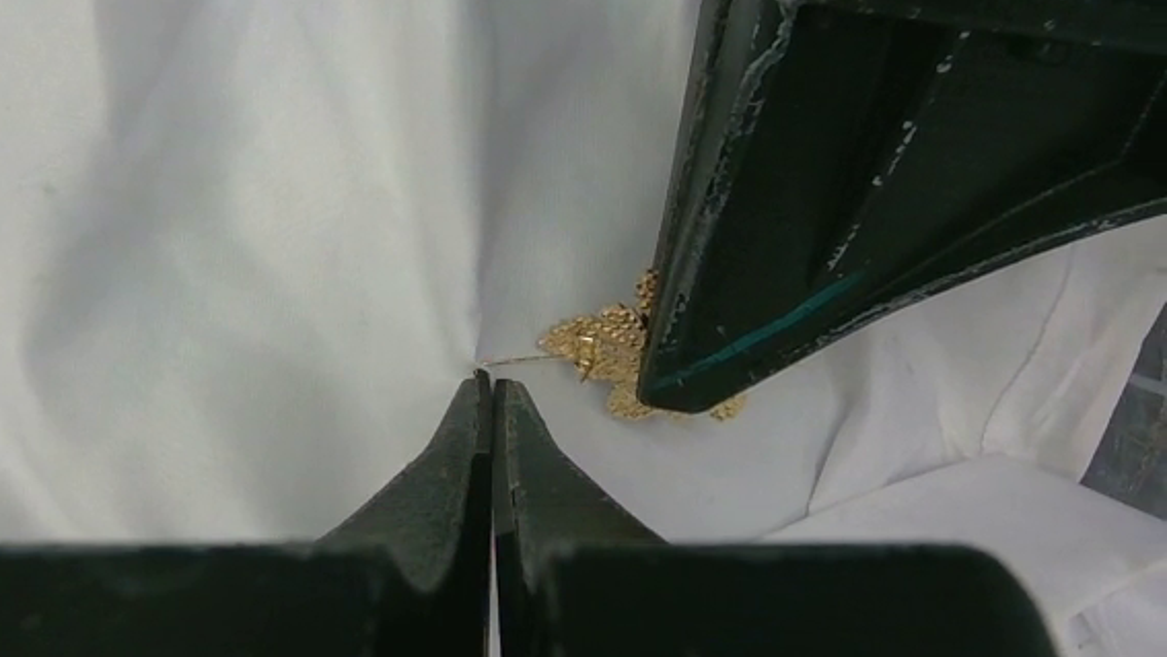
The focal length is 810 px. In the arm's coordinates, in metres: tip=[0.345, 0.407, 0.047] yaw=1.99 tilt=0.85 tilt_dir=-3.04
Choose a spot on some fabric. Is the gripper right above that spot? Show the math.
Fabric: at (264, 110)
Spot straight below the gripper: (454, 387)
Gap right in the picture ≈ -0.038 m
Gap up in the picture ≈ 0.057 m
Picture right, in the arm's axes = (cos(yaw), sin(yaw)) = (cos(1.99), sin(1.99)) = (-0.407, 0.913)
Picture up, in the arm's axes = (-sin(yaw), cos(yaw)) = (-0.913, -0.407)
Move = gap right * picture right + gap up * picture up = -0.038 * (-0.407, 0.913) + 0.057 * (-0.913, -0.407) = (-0.037, -0.058) m
Goal = tip + move = (0.345, 0.407) + (-0.037, -0.058) = (0.308, 0.349) m
Distance to move = sqrt((-0.037)^2 + (-0.058)^2) = 0.069 m
Lined up (within 0.02 m)? 0.069 >= 0.02, so no
